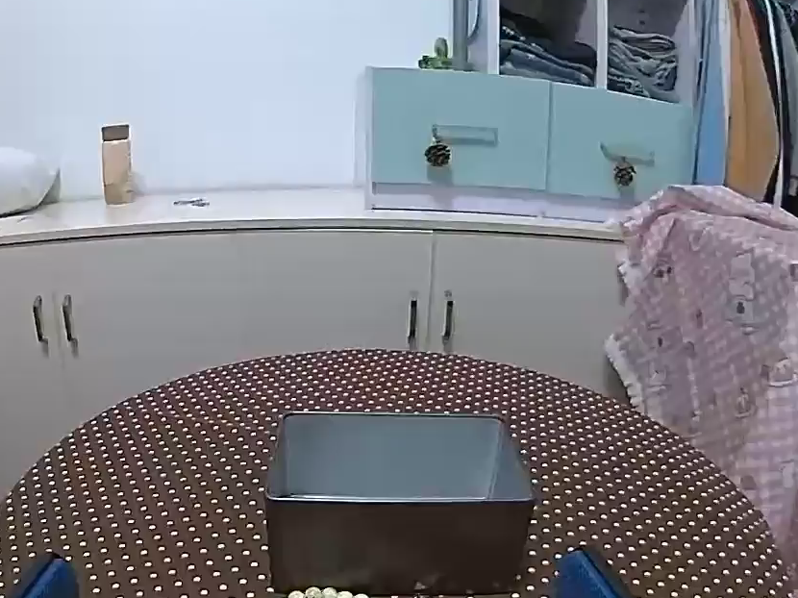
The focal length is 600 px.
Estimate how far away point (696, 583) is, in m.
0.301
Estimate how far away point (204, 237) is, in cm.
105.5
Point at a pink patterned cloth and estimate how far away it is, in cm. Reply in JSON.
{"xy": [770, 342], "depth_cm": 70.9}
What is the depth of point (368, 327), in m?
1.129
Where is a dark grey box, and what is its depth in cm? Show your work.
Position in the image: (374, 503)
Opposite edges: (266, 501), (533, 507)
Apparent size = √((533 − 266)² + (507 − 501)²) = 267 px
True size ≈ 13.5 cm
Distance from the camera = focal length × true size ÷ apparent size = 600 × 13.5 ÷ 267 = 30.3 cm
